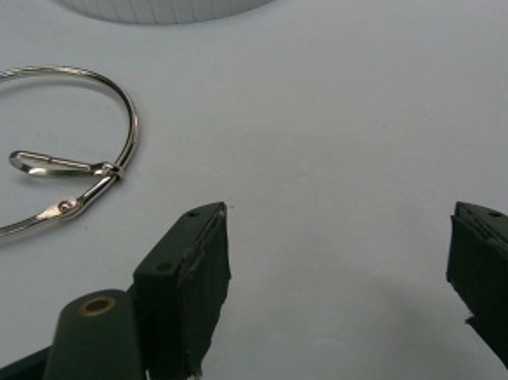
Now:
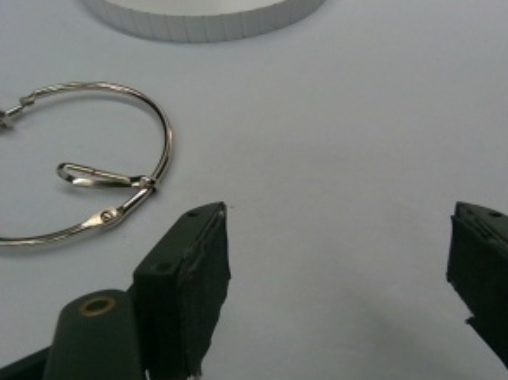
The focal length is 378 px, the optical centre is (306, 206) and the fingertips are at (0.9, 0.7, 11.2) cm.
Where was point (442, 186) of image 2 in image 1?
[435, 177]
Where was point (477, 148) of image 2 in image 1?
[470, 137]
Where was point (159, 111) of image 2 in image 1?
[124, 96]
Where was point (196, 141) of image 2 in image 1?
[164, 126]
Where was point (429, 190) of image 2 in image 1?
[421, 181]
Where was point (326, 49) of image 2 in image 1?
[304, 30]
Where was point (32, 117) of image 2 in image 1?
out of view
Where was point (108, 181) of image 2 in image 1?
[67, 169]
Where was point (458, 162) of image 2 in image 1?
[451, 152]
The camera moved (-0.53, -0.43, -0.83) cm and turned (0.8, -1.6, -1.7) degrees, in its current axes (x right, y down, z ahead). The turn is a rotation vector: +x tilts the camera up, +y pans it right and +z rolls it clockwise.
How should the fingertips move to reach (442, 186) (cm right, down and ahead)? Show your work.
In image 1: (435, 177)
Lens distortion: small
With the camera's turn undone = (435, 177) rotated by (-0.8, 1.6, 1.7) degrees = (448, 186)
Parallax in x = 448 − 442 = 6 px, too small to triangulate
Estimated depth ≈ 16.0 cm
Right of the camera = (x − centre x) × depth / focal length = (442 − 306) × 16.0 / 378 = 5.8 cm
Down from the camera = (y − centre y) × depth / focal length = (186 − 206) × 16.0 / 378 = -0.8 cm
From the fingertips = (right, down, depth) − fingertips = (5.8, -0.8, 16.0) − (0.9, 0.7, 11.2) = (4.9, -1.5, 4.8) cm
Is that point where the fingertips would close? no
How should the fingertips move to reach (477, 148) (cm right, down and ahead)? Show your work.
In image 1: (470, 137)
Lens distortion: small
With the camera's turn undone = (470, 137) rotated by (-0.8, 1.6, 1.7) degrees = (484, 147)
Parallax in x = 484 − 477 = 7 px, too small to triangulate
Estimated depth ≈ 17.3 cm
Right of the camera = (x − centre x) × depth / focal length = (477 − 306) × 17.3 / 378 = 7.8 cm
Down from the camera = (y − centre y) × depth / focal length = (148 − 206) × 17.3 / 378 = -2.7 cm
From the fingertips = (right, down, depth) − fingertips = (7.8, -2.7, 17.3) − (0.9, 0.7, 11.2) = (6.9, -3.4, 6.1) cm
Is that point where the fingertips would close? no
